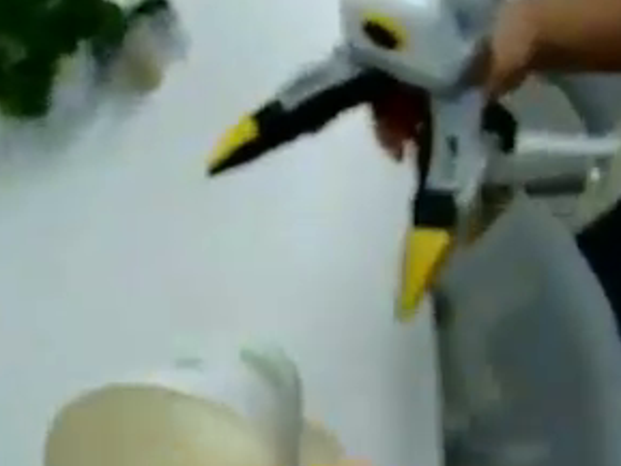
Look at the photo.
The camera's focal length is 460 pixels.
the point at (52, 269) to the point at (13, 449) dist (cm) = 23.8
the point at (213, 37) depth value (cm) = 80.3
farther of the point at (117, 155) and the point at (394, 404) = point at (117, 155)
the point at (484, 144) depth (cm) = 24.5
